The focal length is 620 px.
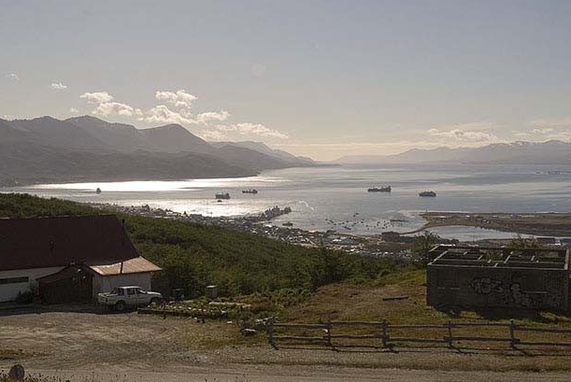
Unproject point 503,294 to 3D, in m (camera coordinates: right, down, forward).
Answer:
(10.43, 4.97, 29.63)

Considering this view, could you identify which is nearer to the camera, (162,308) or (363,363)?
(363,363)

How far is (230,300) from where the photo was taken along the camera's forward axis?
35087 mm

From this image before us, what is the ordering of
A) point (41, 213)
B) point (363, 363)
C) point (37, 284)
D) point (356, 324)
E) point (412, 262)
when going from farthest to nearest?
point (41, 213), point (412, 262), point (37, 284), point (356, 324), point (363, 363)

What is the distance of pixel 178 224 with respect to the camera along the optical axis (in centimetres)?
7237

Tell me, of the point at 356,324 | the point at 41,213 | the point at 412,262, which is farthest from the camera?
the point at 41,213

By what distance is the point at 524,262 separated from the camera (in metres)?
34.0

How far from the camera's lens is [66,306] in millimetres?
34010

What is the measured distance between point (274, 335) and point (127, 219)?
44468 mm

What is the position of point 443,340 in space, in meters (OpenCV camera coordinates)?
(5.53, 5.24, 21.66)

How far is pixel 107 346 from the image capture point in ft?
78.9

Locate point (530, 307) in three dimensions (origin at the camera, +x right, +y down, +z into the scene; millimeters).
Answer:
(11529, 5503, 29095)

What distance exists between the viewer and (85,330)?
2725 centimetres

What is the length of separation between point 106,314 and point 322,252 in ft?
55.5

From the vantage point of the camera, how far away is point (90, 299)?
118 feet

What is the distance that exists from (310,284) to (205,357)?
20.1m

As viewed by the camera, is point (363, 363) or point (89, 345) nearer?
point (363, 363)

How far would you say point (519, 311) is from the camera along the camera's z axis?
28.5 m

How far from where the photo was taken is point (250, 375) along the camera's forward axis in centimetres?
1880

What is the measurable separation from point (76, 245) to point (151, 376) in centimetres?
2195

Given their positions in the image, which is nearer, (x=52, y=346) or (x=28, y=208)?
(x=52, y=346)

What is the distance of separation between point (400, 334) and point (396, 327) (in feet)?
2.89

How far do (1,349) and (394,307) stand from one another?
17445 mm
